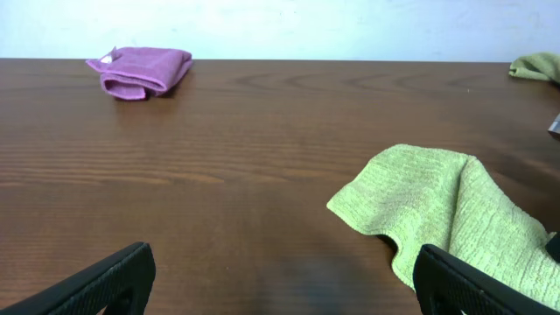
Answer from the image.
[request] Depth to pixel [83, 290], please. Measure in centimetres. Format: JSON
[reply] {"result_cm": 6.4}
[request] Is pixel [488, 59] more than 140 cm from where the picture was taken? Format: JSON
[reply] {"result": false}
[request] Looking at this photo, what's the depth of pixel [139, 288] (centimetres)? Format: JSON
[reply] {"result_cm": 8.7}
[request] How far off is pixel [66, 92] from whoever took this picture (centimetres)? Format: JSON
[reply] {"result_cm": 47.0}
